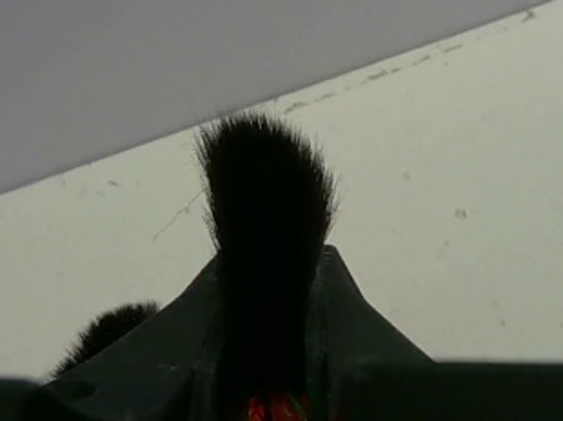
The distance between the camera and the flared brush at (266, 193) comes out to 10.4 centimetres.
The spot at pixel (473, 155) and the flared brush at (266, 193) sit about 41.6 centimetres from each other.
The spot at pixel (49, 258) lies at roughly 45.1 centimetres from the camera.
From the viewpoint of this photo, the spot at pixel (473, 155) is 49.5 centimetres away.
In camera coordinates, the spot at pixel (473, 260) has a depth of 43.7 centimetres.
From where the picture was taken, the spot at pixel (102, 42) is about 44.4 centimetres away.
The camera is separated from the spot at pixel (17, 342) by 41.3 centimetres.
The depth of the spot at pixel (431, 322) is 41.1 centimetres.
